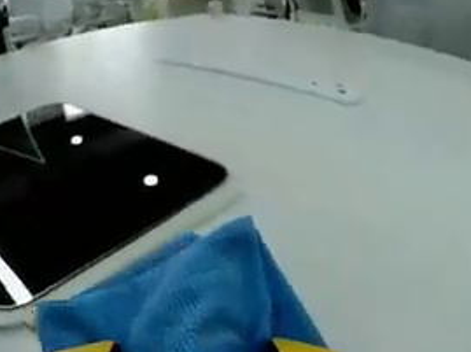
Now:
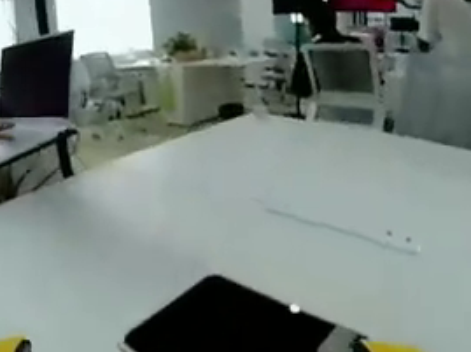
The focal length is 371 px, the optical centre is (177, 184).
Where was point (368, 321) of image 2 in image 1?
[248, 155]
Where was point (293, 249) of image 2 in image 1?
[180, 89]
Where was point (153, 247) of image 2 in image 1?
[23, 94]
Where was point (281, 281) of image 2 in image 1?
[143, 112]
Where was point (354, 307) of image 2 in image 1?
[233, 139]
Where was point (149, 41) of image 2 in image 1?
out of view
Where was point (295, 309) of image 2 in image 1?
[139, 132]
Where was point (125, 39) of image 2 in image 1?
out of view
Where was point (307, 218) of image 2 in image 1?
[216, 68]
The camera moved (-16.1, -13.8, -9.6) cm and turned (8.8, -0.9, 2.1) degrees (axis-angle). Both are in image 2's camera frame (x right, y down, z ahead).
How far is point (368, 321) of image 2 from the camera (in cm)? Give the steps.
Same point in image 1: (248, 155)
Lens distortion: too large to triangulate
Estimated depth ≈ 35.9 cm
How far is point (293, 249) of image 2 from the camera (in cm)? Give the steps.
Same point in image 1: (180, 89)
Lens distortion: too large to triangulate
Estimated depth ≈ 51.4 cm
